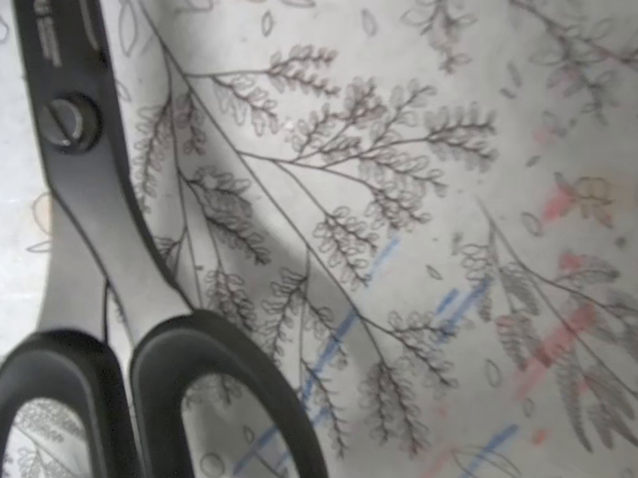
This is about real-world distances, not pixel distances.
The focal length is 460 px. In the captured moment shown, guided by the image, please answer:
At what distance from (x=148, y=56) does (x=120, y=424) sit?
0.245 ft

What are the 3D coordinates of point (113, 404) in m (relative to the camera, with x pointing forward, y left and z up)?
(0.086, 0.039, -0.029)

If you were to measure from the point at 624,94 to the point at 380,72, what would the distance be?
6.1 centimetres

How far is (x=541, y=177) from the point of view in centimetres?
11.4

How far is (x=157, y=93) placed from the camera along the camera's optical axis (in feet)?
0.35

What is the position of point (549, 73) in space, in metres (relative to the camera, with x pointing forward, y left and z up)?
(0.113, -0.056, 0.037)

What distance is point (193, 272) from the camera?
11.1 cm

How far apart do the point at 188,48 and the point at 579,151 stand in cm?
9.7

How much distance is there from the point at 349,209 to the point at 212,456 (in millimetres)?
67

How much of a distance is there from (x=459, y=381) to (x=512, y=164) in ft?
0.17

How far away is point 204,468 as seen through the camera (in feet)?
0.38

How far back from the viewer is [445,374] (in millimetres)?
117

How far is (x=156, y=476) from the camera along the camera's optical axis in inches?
3.47

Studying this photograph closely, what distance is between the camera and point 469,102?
11.2cm

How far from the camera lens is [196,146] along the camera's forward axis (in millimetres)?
109

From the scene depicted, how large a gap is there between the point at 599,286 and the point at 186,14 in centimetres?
11.9

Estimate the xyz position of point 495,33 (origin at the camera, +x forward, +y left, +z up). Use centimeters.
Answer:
(11.1, -4.2, 4.6)

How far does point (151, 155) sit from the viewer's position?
0.357 ft
